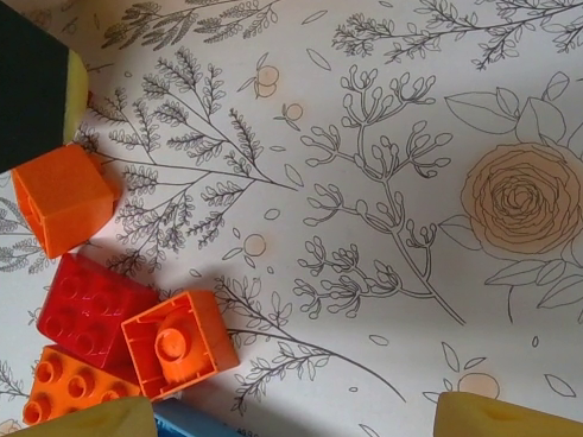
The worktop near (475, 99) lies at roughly 17 centimeters from the camera.
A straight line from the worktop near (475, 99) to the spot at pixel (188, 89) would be 12 centimeters long.
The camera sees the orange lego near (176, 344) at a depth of 17 centimeters.
